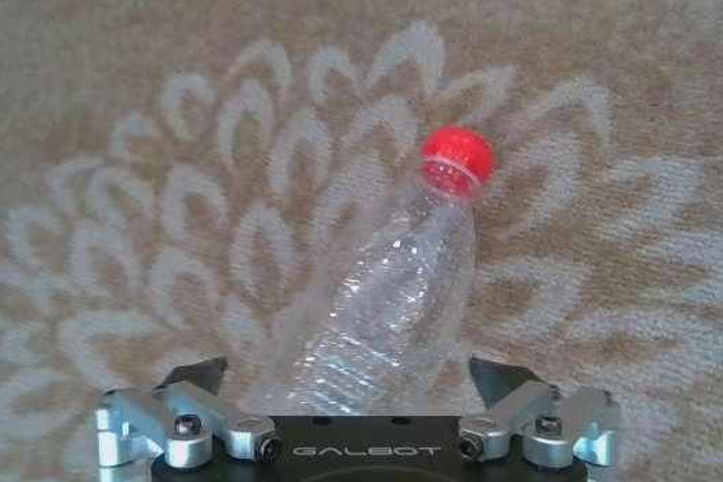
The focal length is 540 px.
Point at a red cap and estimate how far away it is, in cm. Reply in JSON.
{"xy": [461, 145], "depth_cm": 23.5}
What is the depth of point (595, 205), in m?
0.25
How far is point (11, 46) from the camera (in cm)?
41.4
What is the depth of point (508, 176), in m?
0.27
